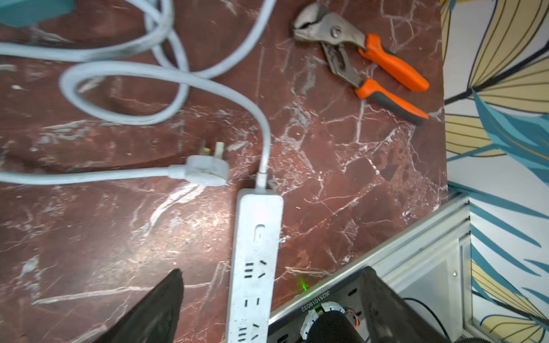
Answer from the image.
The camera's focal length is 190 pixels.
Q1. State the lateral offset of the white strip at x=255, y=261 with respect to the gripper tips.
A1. 1.6 centimeters to the left or so.

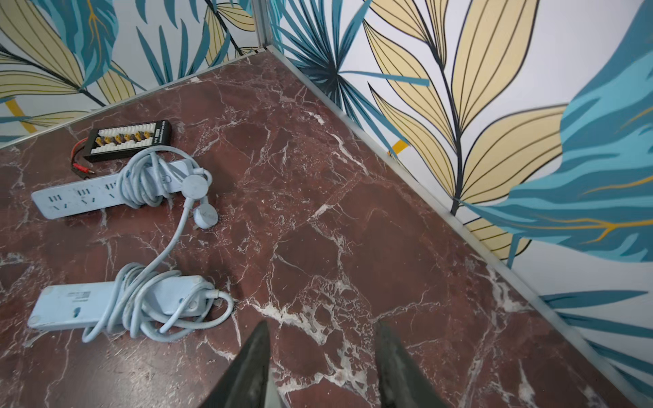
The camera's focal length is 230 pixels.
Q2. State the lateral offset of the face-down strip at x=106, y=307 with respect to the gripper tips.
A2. 25.0 centimeters to the left or so.

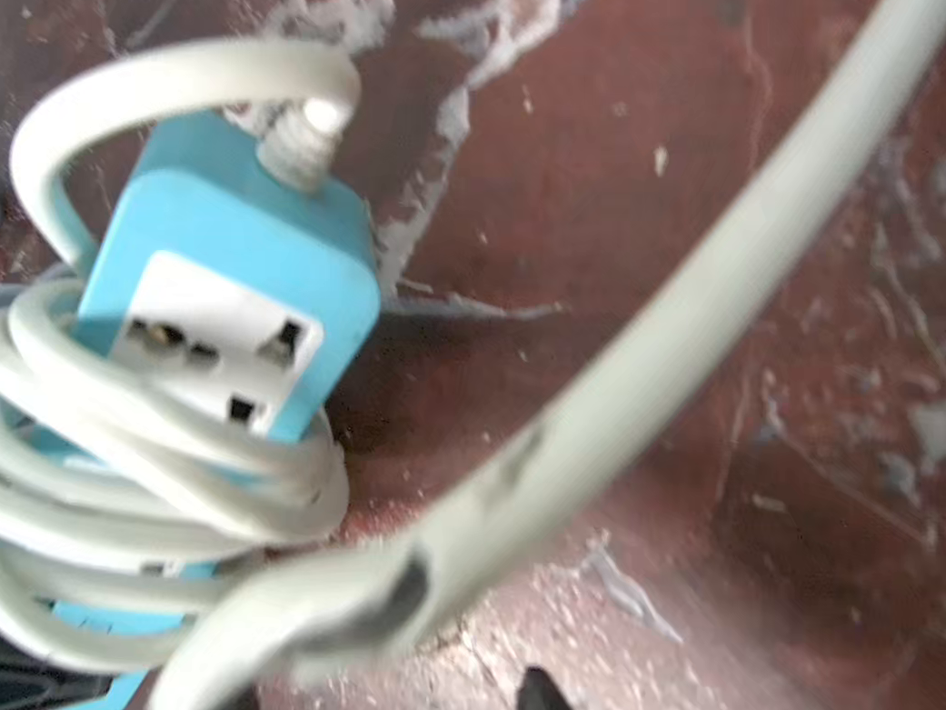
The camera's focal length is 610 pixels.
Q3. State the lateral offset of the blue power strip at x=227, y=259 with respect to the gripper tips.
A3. 2.7 centimeters to the left or so.

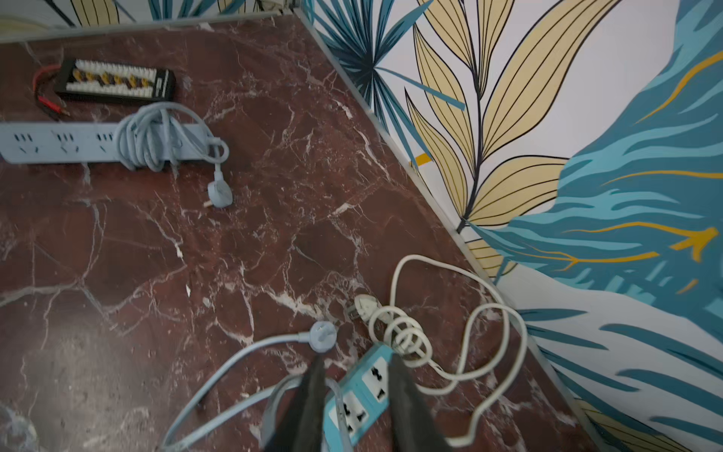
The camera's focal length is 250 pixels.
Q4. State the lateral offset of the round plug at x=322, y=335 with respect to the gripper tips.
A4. 4.6 centimeters to the left or so.

